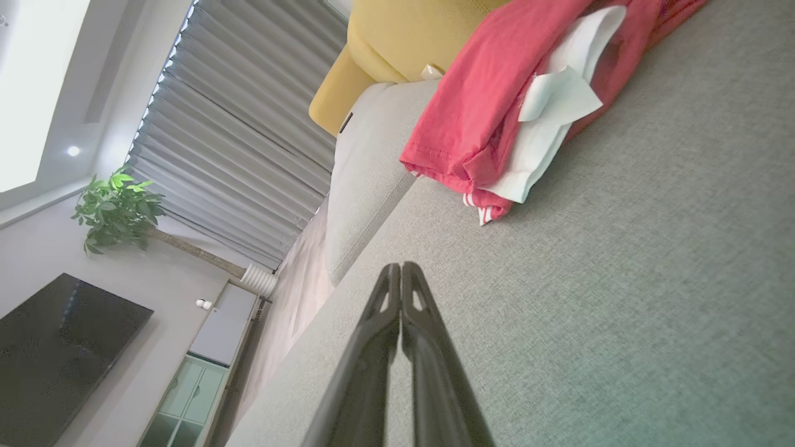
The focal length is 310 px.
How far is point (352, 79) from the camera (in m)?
2.541
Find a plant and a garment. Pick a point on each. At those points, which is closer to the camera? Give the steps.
Plant: pixel (117, 208), depth ≈ 273.8 cm
Garment: pixel (517, 27), depth ≈ 21.1 cm
Comparison: 21.1 < 273.8
Answer: garment
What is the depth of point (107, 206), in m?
2.658
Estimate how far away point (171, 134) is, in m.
3.341
